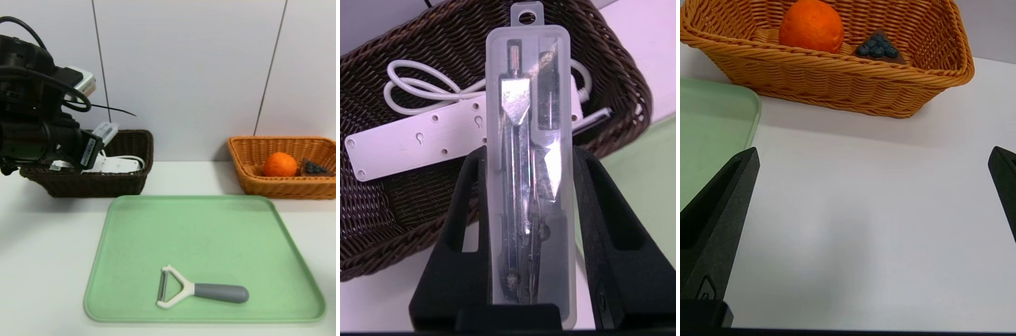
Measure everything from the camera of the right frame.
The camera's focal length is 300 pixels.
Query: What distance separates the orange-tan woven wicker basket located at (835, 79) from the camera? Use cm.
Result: about 31.5 cm
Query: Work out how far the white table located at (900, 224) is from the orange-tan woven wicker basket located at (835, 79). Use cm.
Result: about 16.0 cm
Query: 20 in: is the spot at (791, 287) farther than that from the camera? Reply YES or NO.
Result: NO
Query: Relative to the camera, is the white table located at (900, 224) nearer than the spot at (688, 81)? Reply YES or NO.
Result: YES
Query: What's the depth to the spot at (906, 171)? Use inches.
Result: about 13.0 in
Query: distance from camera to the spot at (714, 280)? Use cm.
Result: about 8.3 cm
